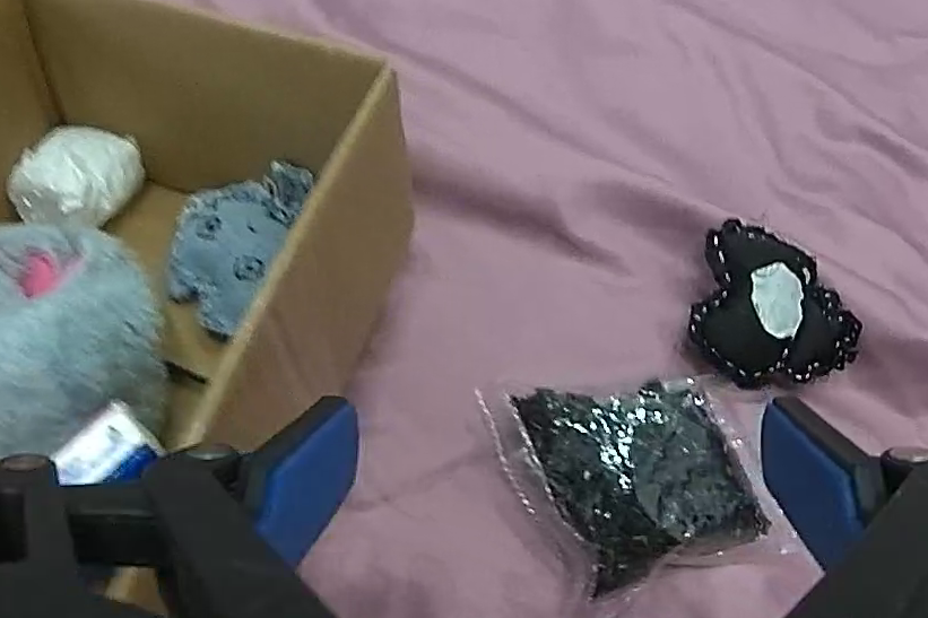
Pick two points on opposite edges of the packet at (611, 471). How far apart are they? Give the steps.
Physical span ≈ 6.8 cm
Edges: (524, 502), (731, 429)
Span in pixels = √((731 − 524)² + (502 − 429)²) = 219 px
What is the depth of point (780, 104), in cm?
37.4
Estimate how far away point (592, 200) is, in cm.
30.9
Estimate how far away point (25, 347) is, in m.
0.183
